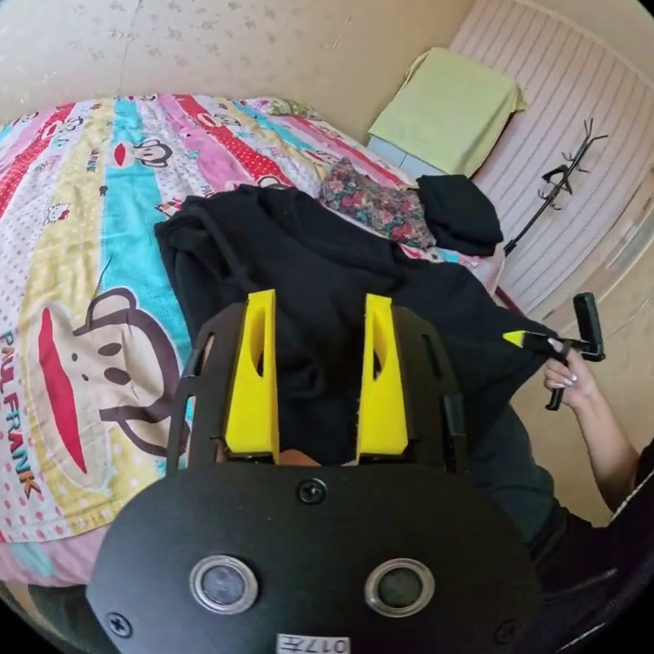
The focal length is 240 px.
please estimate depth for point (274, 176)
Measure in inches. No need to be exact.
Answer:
23 inches
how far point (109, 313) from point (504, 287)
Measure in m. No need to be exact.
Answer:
2.89 meters
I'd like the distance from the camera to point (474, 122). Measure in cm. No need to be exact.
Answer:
134 centimeters
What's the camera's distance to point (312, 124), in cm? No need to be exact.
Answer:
122 centimeters
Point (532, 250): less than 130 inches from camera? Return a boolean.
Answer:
true
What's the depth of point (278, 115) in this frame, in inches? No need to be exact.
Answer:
44 inches
